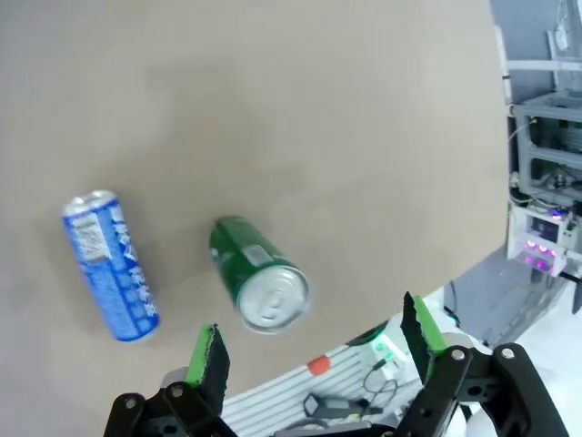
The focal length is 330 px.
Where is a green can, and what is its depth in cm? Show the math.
Pixel: (267, 287)
Edge pixels: (227, 288), (283, 256)
Size in the image = sqrt((283 - 227)^2 + (288 - 256)^2) = 64 px
Actual size ≈ 4.5 cm
Distance = focal length * actual size / size in the image = 330 * 4.5 / 64 = 23.2 cm
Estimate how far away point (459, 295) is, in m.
2.039
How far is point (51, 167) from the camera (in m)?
0.238
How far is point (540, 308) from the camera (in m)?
2.874
